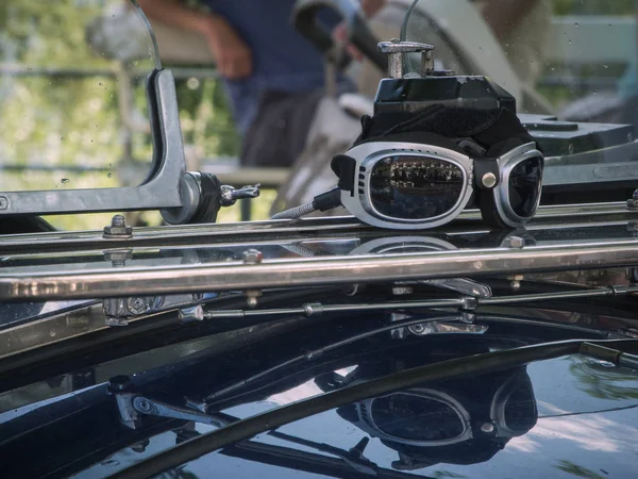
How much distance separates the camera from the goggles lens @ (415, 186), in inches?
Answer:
44
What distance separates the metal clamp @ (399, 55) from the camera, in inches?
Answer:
48
